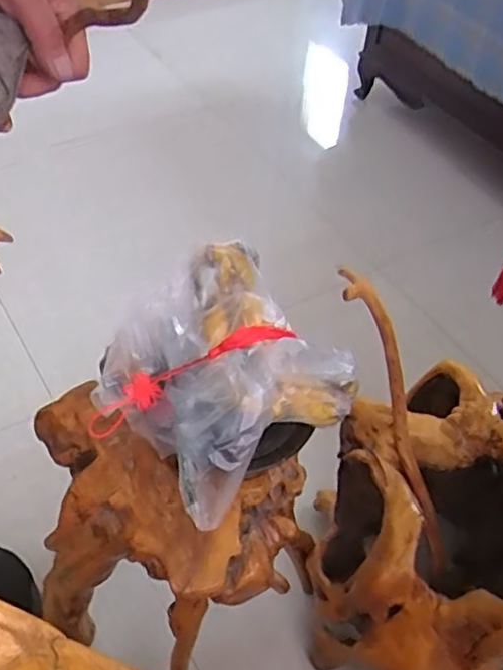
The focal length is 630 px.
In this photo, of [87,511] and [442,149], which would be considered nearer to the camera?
[87,511]

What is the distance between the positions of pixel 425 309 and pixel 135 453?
957 mm

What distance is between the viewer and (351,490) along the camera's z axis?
0.99 metres

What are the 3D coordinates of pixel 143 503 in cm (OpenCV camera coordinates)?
(-11.3, 17.5, 64.9)

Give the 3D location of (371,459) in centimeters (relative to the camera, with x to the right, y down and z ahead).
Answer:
(15.4, 16.0, 79.0)

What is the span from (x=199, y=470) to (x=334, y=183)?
55.69 inches

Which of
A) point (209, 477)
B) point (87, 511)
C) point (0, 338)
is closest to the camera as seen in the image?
point (209, 477)

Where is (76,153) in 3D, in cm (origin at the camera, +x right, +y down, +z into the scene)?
(-50.8, -52.5, 189.2)

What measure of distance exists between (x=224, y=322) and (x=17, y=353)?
0.73m

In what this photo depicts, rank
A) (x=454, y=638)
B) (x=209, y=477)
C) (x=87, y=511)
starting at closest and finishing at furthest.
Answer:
(x=209, y=477) < (x=87, y=511) < (x=454, y=638)

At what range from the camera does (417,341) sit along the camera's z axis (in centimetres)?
146.3

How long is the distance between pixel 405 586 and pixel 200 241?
4.351ft

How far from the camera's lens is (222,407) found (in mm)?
614

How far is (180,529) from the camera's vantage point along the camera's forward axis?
2.065ft

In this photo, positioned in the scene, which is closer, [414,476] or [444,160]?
[414,476]

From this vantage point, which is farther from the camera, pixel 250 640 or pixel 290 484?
pixel 250 640

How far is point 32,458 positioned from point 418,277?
0.98m

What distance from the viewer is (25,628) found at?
1.742 feet

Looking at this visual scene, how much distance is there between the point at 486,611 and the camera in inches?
25.67

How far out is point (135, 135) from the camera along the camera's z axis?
204.4cm

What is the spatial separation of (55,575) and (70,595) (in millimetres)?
44

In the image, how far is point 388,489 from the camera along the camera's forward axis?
0.77 meters

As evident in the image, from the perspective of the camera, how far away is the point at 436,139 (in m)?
1.71
